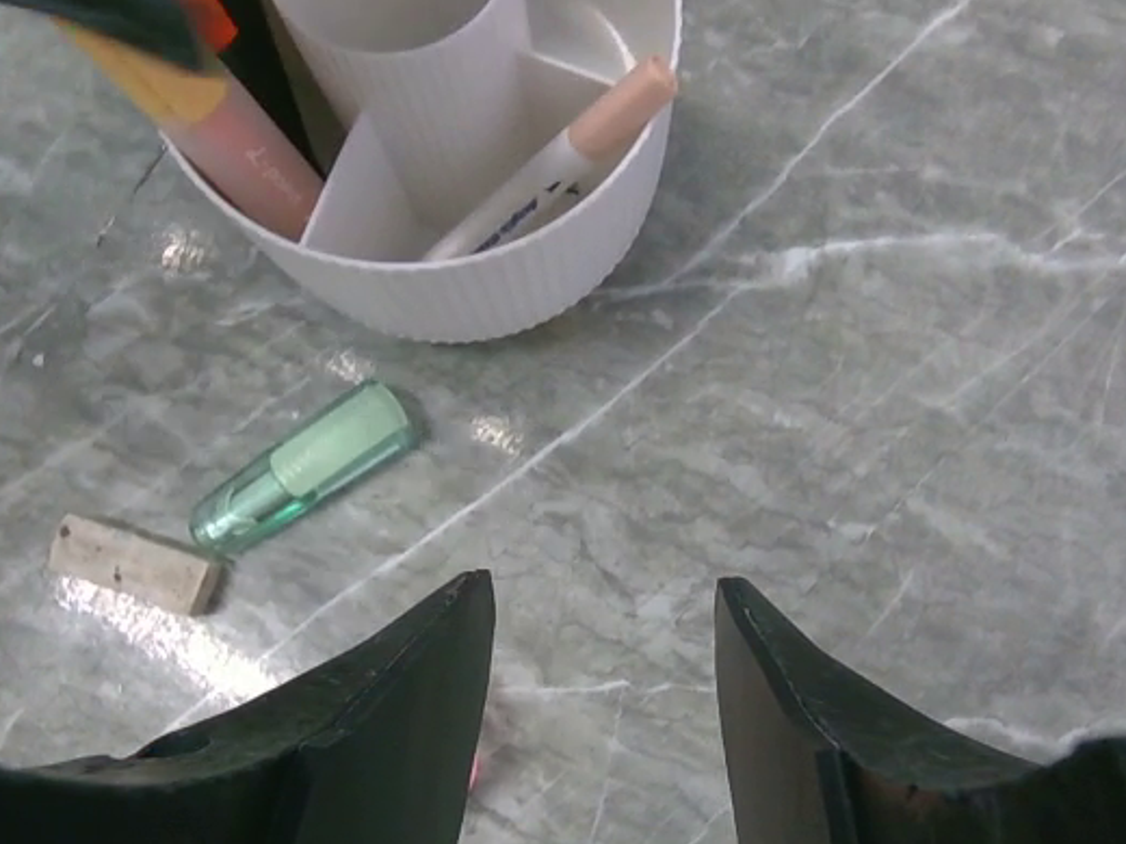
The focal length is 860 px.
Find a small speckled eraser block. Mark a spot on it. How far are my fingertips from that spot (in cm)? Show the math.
Where the fingertips would meet: pixel (598, 594), depth ≈ 14.9 cm
Small speckled eraser block: pixel (115, 557), depth ≈ 29.2 cm
Ahead = object depth - fingertip depth = 29.2 - 14.9 = 14.3 cm
Right of the fingertips ≈ -17.2 cm
Down from the fingertips ≈ 0.5 cm
Straight-line distance = √(ahead² + right² + down²) = √(14.3² + (-17.2)² + 0.5²) = 22.4 cm
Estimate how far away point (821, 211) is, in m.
0.327
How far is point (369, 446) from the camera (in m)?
0.298
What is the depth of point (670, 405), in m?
0.316
